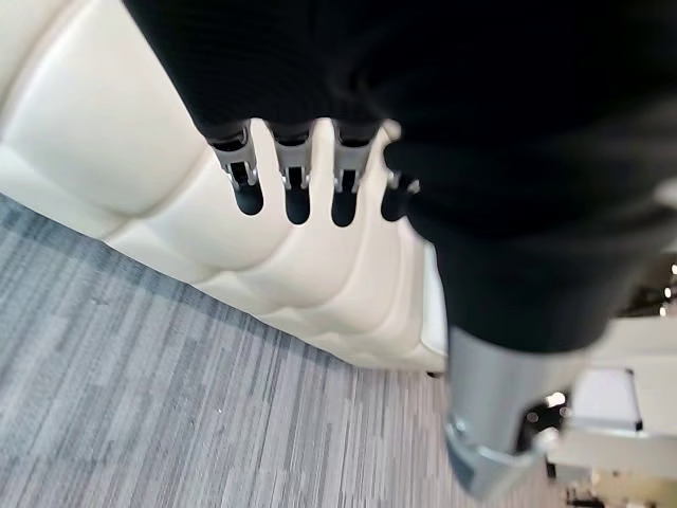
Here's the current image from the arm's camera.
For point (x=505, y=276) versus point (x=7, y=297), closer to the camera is point (x=505, y=276).
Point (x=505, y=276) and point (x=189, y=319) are 80.3 cm apart.
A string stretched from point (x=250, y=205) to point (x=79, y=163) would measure 30.0 cm.
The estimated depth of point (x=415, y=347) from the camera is 92.7 cm.
